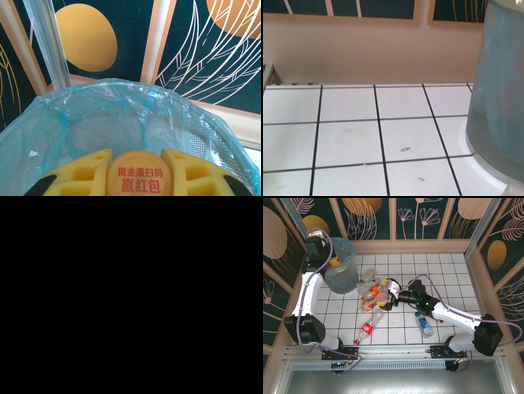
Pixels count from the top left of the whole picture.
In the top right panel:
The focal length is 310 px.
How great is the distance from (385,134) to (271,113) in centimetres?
19.5

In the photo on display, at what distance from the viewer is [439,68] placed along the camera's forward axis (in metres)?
0.721

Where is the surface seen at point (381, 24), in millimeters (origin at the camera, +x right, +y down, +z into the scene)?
(-23, -151, 642)

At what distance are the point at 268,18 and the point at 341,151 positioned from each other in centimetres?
30.8

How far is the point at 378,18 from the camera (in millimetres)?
633

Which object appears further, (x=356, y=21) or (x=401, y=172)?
(x=356, y=21)

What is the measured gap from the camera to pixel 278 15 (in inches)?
24.05

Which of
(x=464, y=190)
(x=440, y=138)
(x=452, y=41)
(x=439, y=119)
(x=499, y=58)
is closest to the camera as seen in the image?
(x=499, y=58)

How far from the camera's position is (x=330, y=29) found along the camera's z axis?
63.7cm

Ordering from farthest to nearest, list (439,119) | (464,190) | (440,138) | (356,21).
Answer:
(356,21), (439,119), (440,138), (464,190)

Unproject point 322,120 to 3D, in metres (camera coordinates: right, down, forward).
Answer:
(-0.118, 0.037, 0.540)

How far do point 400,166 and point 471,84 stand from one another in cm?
28.7

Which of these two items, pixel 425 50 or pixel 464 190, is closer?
pixel 464 190

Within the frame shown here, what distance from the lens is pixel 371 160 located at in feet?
1.545

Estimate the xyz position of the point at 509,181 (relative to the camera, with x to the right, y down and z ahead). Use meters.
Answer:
(0.170, 0.123, 0.431)

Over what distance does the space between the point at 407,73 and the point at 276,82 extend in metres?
0.275

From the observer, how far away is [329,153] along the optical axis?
1.575 feet

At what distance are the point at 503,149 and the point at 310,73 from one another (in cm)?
44.9

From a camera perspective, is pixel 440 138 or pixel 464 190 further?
pixel 440 138

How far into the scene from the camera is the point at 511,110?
1.228ft

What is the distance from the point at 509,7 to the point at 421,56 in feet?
1.284

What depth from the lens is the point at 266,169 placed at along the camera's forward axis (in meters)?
0.451

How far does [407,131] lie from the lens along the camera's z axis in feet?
1.730
